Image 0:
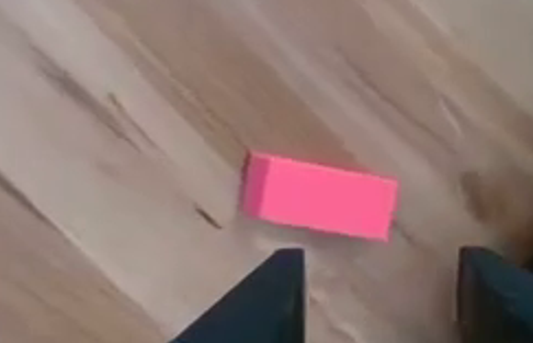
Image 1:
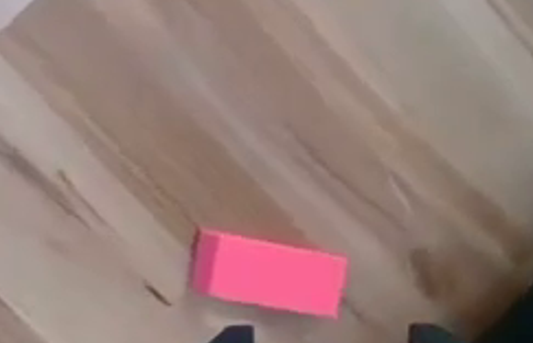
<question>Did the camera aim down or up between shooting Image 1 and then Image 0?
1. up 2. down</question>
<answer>2</answer>
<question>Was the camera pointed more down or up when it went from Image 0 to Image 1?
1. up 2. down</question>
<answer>1</answer>
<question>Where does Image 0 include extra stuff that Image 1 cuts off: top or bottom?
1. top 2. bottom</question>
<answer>2</answer>
